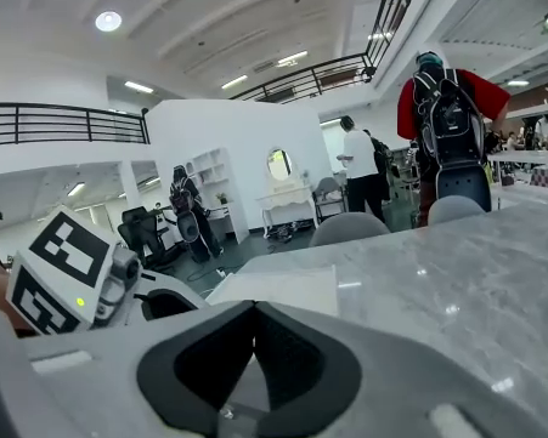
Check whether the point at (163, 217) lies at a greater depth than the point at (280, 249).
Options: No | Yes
Yes
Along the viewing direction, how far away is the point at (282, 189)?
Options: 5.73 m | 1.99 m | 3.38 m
3.38 m
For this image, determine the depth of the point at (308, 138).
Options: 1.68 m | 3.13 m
3.13 m
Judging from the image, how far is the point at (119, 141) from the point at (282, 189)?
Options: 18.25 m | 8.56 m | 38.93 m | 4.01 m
4.01 m
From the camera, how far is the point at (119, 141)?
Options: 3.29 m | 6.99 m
3.29 m
